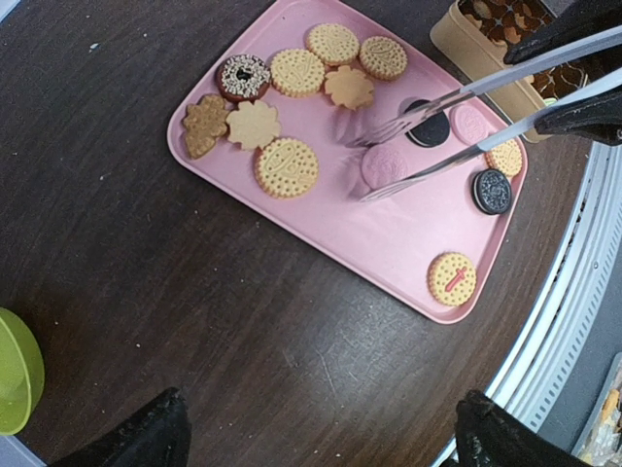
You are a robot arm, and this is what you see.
Increasing the gripper's distance from the pink tray at pixel <390, 238> requires a lateral move to the left.
Considering the pink cookie at pixel <469, 125> and the black disc at pixel <431, 133>, the object farther from the gripper's fingertips is the pink cookie.
The vertical direction in the picture that takes the pink cookie at pixel <469, 125> to the pink tray at pixel <390, 238> is down.
